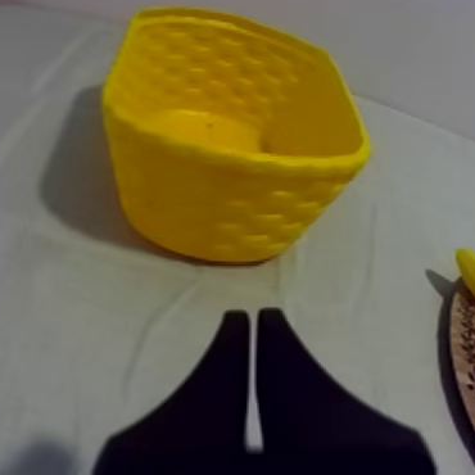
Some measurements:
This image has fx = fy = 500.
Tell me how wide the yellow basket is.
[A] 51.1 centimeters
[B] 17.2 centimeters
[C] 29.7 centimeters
[B]
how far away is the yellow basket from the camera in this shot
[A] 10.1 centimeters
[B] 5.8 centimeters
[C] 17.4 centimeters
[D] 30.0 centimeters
[D]
